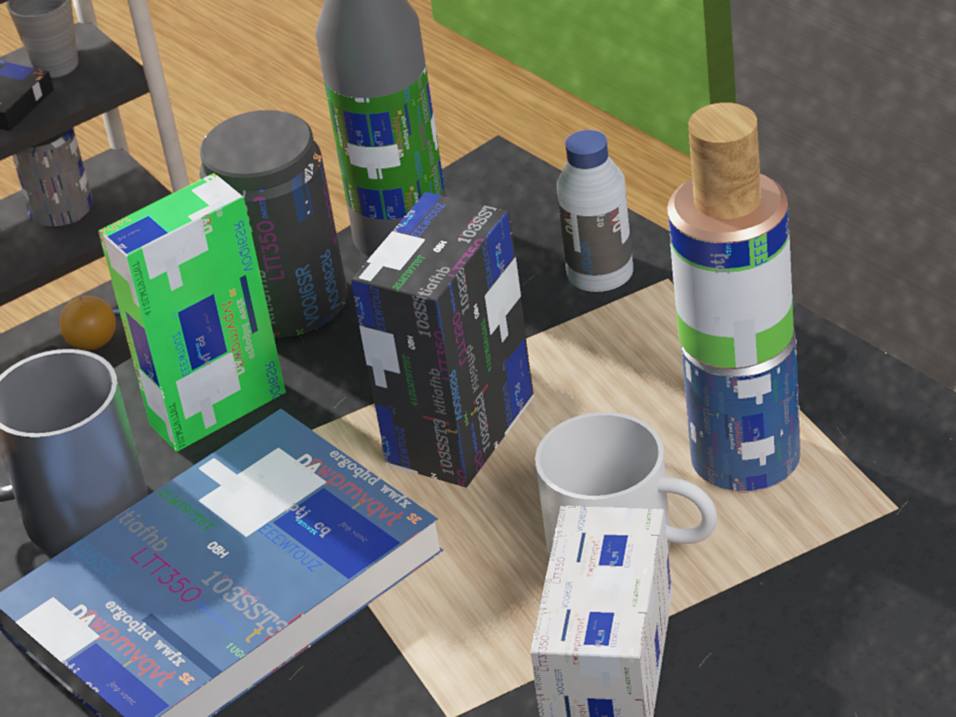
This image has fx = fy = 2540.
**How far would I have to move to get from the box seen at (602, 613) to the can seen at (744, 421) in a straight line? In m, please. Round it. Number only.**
0.2

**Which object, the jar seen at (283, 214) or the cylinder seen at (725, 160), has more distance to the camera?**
jar

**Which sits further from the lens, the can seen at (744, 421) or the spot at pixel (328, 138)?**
spot at pixel (328, 138)

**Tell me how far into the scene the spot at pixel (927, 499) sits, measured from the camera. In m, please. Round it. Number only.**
1.7

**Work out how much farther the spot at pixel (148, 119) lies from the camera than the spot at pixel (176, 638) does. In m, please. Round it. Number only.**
2.0

